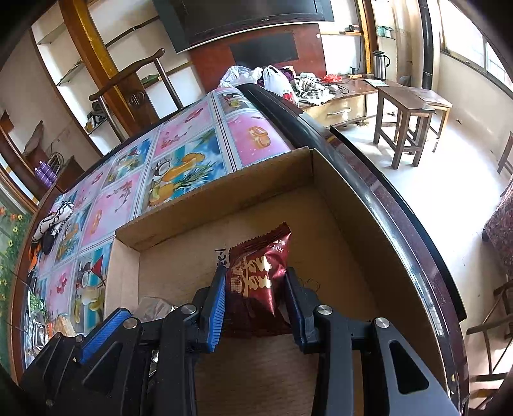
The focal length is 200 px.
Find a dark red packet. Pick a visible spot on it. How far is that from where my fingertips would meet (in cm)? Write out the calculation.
Where the fingertips would meet: at (254, 275), depth ≈ 12.9 cm
Dark red packet: at (255, 273), depth ≈ 10.3 cm
Forward = object depth - fingertip depth = 10.3 - 12.9 = -2.6 cm
Right of the fingertips ≈ 0.0 cm
Down from the fingertips ≈ -0.8 cm
Straight-line distance = sqrt(forward^2 + right^2 + down^2) = sqrt((-2.6)^2 + 0.0^2 + (-0.8)^2) = 2.7 cm
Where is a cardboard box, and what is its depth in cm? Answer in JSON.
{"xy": [164, 254], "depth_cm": 17.6}
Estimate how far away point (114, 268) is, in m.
0.149
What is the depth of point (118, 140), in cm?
117.0
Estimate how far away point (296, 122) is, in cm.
24.7
